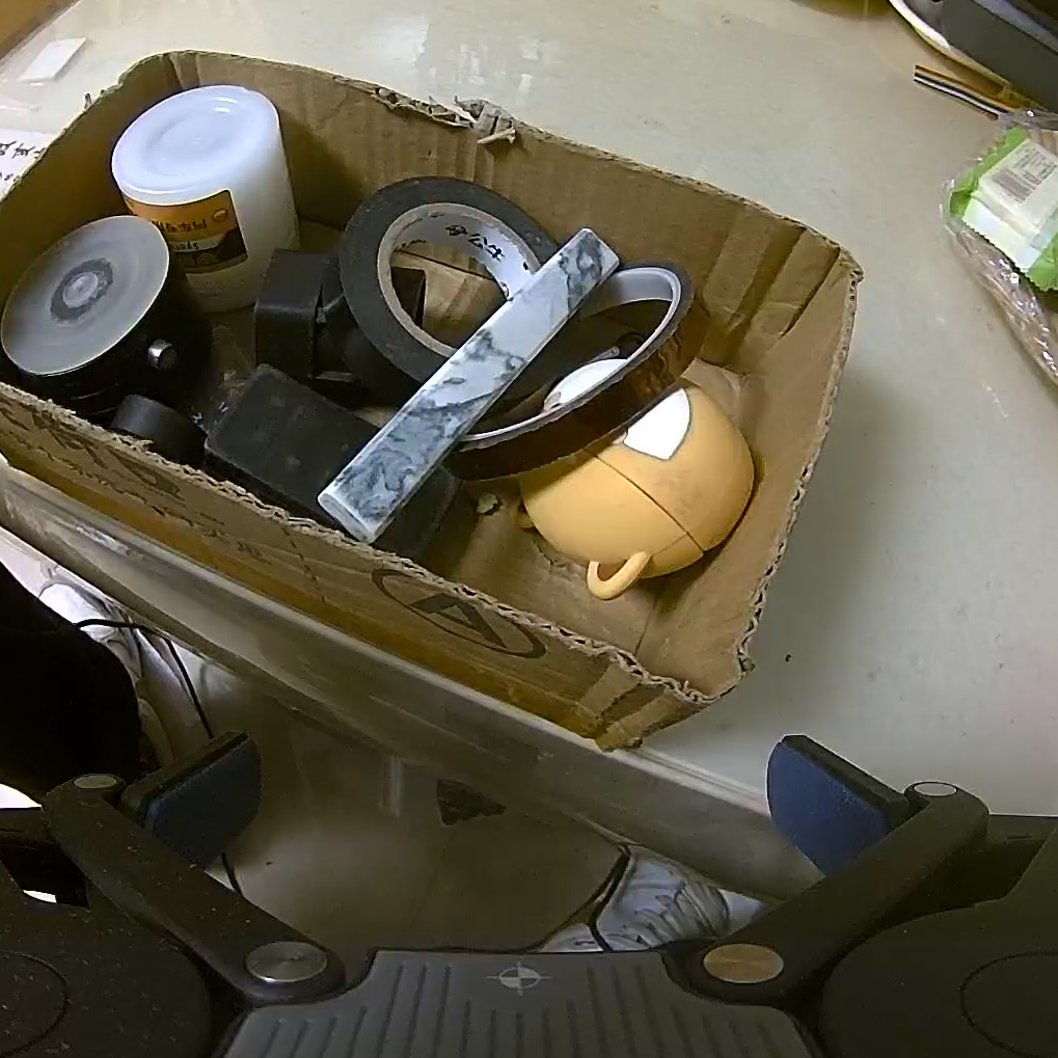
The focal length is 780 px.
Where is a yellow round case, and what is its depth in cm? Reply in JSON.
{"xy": [652, 488], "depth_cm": 16.7}
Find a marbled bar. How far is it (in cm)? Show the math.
Location: (470, 384)
Endpoints: (446, 360), (494, 403)
Size in pixels = sqrt((494 - 446)^2 + (403 - 360)^2) = 64 px
Real size ≈ 1.6 cm
Distance from the camera = focal length * real size / size in pixels = 780 * 1.6 / 64 = 19.5 cm
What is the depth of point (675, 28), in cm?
32.9
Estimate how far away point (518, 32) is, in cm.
31.8
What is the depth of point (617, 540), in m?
0.175
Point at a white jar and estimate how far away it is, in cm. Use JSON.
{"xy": [206, 166], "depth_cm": 19.3}
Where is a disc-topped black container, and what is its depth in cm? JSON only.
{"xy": [86, 291], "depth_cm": 18.7}
